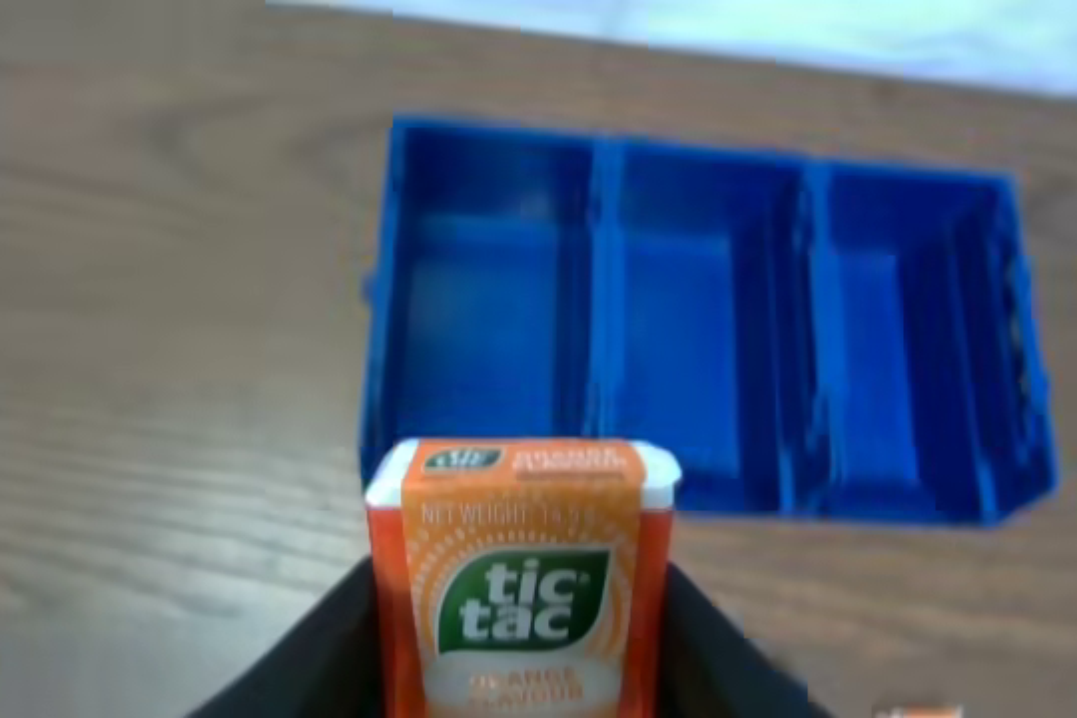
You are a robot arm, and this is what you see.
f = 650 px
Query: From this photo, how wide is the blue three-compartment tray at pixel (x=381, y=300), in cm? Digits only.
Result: 16.9
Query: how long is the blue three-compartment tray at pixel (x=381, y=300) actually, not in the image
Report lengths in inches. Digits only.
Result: 11.7
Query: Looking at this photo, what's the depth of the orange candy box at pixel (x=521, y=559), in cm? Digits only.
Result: 7.1
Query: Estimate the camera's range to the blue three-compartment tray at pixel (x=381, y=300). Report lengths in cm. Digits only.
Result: 26.2
